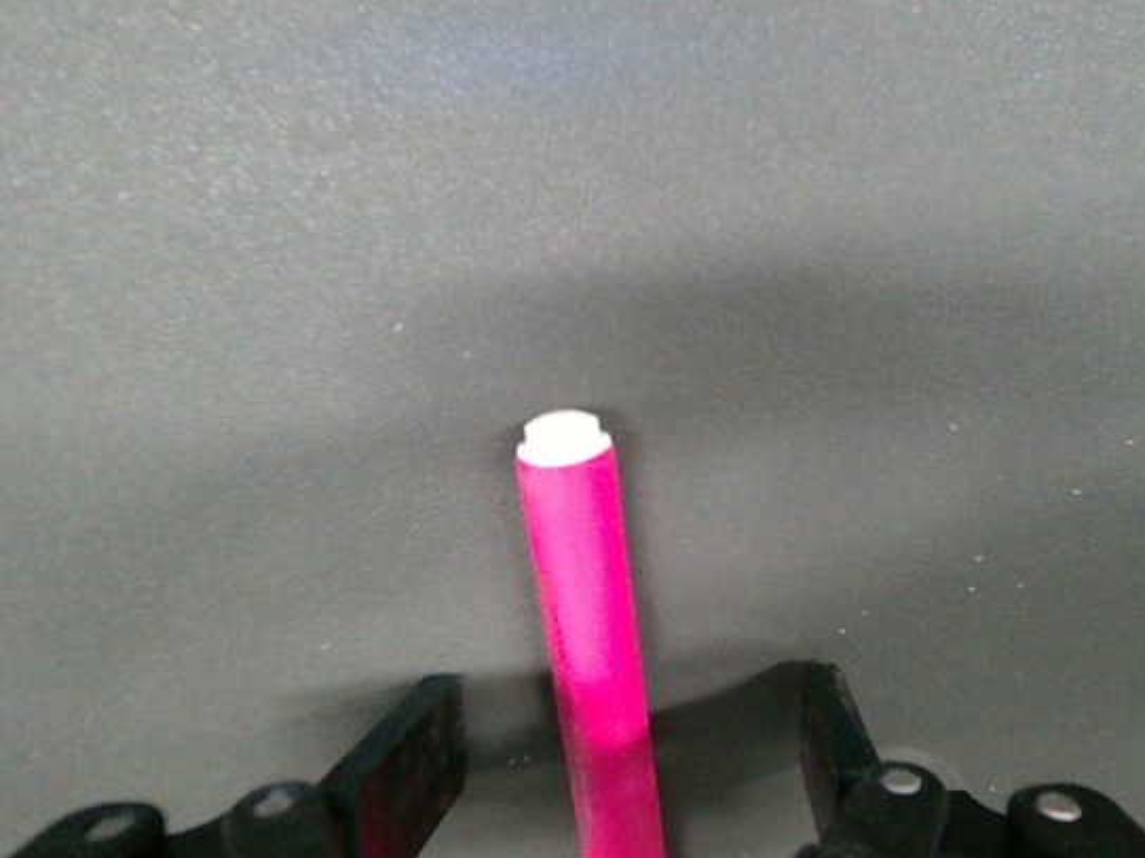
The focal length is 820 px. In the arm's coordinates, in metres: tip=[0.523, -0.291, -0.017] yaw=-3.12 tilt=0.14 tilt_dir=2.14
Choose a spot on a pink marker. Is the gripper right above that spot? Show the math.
Pink marker: at (565, 455)
Where the gripper would land: (631, 737)
Gap right in the picture ≈ -0.008 m
Gap up in the picture ≈ 0.065 m
Picture right, in the arm's axes = (cos(yaw), sin(yaw)) = (cos(-3.12), sin(-3.12)) = (-1.000, -0.022)
Picture up, in the arm's axes = (-sin(yaw), cos(yaw)) = (0.022, -1.000)
Move = gap right × picture right + gap up × picture up = -0.008 × (-1.000, -0.022) + 0.065 × (0.022, -1.000) = (0.009, -0.065) m
Goal = tip + move = (0.523, -0.291) + (0.009, -0.065) = (0.532, -0.356) m
Distance to move = √(0.009² + (-0.065)²) = 0.066 m
Lined up (within 0.02 m)? 0.066 ≥ 0.02, so no
